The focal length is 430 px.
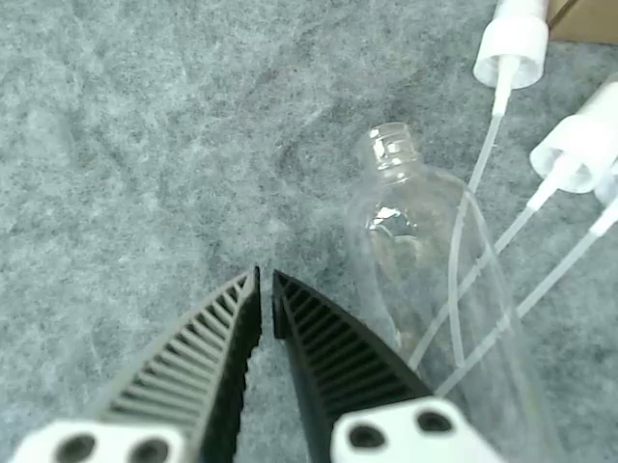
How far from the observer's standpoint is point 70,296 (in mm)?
154

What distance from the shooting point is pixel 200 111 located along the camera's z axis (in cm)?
16.5

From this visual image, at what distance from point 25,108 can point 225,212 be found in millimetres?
88

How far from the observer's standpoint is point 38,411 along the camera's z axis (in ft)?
0.481

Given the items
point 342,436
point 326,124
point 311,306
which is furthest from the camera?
point 326,124

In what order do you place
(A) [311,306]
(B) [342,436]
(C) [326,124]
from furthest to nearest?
(C) [326,124] → (A) [311,306] → (B) [342,436]

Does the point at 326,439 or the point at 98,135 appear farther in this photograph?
the point at 98,135

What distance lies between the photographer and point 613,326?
15.0cm

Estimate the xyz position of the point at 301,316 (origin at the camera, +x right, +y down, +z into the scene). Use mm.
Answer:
(-2, 22, 115)

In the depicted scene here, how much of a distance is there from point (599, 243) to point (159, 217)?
155mm

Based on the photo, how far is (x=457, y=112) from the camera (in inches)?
6.39

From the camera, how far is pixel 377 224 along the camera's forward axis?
15.1 cm

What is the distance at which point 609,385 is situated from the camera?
0.480 feet

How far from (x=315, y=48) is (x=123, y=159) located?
8.4 cm

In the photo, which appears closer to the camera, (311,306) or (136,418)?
(136,418)

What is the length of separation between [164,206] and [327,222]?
0.195ft

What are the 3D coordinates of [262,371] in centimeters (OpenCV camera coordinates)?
(-1.6, 4.7, 14.9)

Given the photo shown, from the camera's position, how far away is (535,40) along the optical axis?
15.0 centimetres

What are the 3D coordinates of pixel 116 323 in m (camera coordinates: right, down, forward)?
(-0.066, 0.031, 0.151)

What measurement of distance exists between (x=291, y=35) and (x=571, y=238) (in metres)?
0.127

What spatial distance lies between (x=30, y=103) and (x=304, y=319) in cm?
14.0

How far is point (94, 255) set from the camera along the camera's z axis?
156mm
